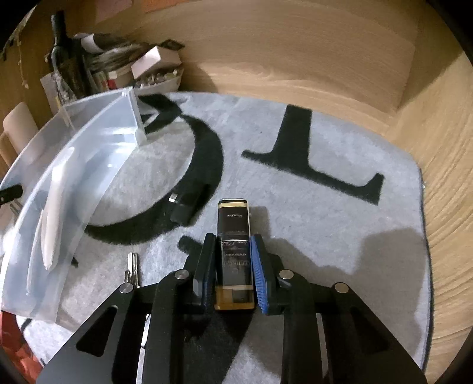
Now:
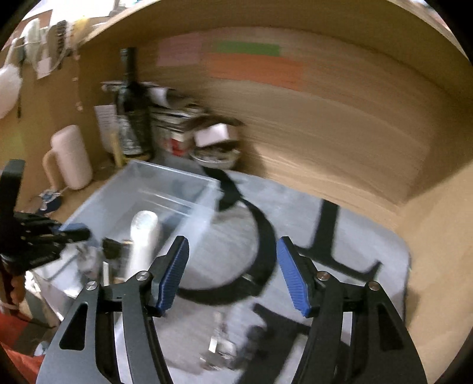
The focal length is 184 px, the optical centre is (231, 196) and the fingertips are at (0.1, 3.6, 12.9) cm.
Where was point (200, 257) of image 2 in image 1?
[121, 184]
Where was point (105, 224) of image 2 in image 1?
[39, 179]
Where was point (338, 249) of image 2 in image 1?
[318, 157]
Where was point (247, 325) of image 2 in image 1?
[168, 272]
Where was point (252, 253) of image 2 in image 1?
[183, 166]
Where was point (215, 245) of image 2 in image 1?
[139, 167]
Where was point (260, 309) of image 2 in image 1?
[187, 244]
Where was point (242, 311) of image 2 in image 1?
[163, 250]
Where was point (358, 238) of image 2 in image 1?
[345, 146]
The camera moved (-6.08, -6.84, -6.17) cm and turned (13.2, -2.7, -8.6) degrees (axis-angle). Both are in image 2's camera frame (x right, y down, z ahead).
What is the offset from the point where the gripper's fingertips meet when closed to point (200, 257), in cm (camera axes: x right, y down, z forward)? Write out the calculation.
In image 1: (121, 184)
Lens distortion: too large to triangulate
Depth by eye: about 22.2 cm
Right of the camera: about -3.9 cm
Down from the camera: about 7.8 cm
From the fingertips = (right, down, depth) - fingertips = (-3.9, 7.8, 22.2) - (0.1, 3.6, 12.9) = (-4.0, 4.2, 9.3) cm
Between the fingers? no
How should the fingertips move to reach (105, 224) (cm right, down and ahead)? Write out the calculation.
In image 1: (39, 179)
Lens distortion: too large to triangulate
Depth by eye: about 22.0 cm
Right of the camera: about -18.5 cm
Down from the camera: about 4.1 cm
From the fingertips = (right, down, depth) - fingertips = (-18.5, 4.1, 22.0) - (0.1, 3.6, 12.9) = (-18.6, 0.5, 9.1) cm
Between the fingers? no
